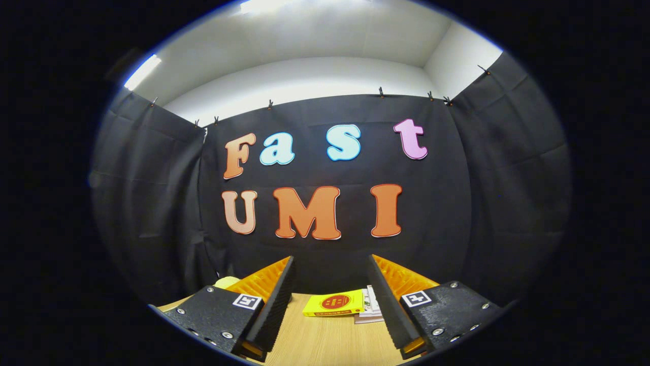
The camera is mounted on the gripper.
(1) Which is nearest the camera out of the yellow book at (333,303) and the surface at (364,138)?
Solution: The yellow book at (333,303).
